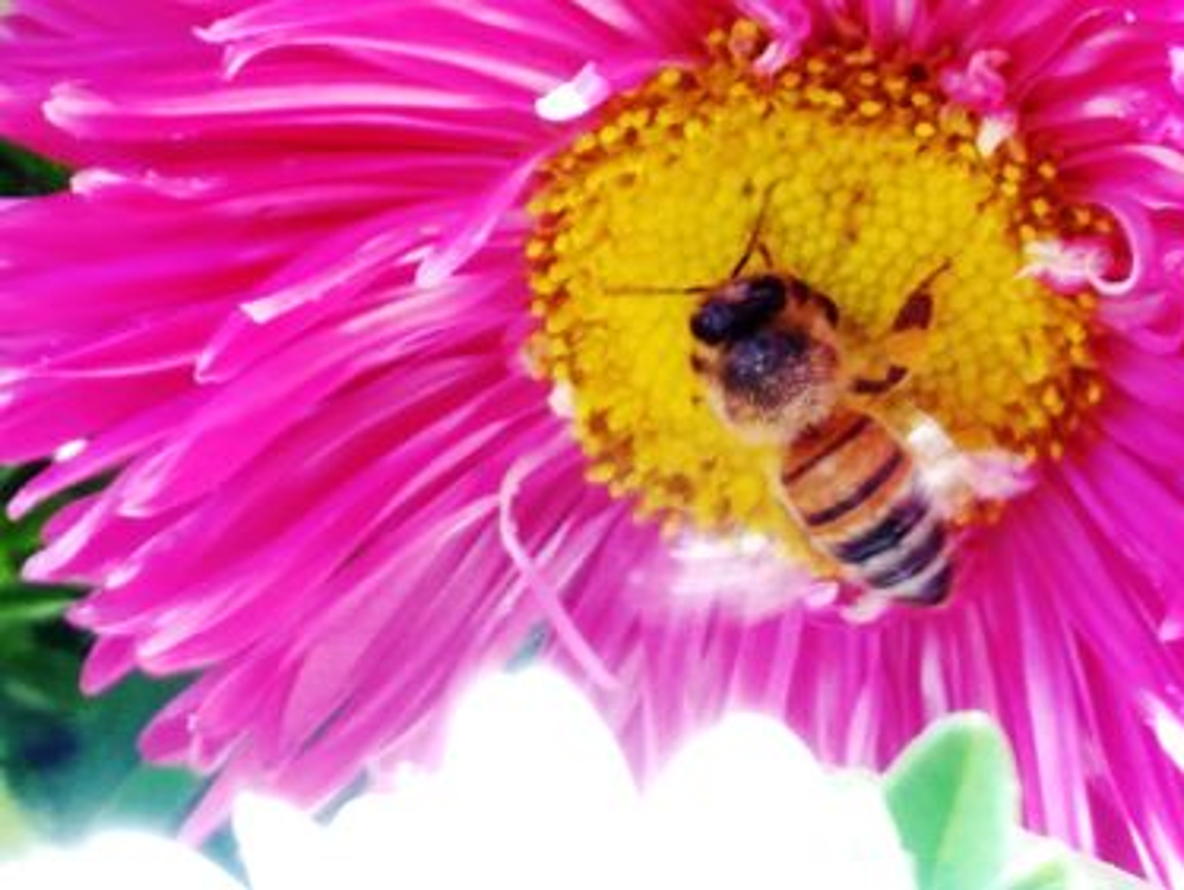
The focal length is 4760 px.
What is the longest measurement of the bee at (827,422) in inches?
Answer: 0.5 inches
To grasp the flower disc florets, what opening width is needed in inches?
Answer: 0.8 inches
Estimate how far from the lens the flower disc florets is.
A. 6.5 inches B. 12.3 inches
Answer: A
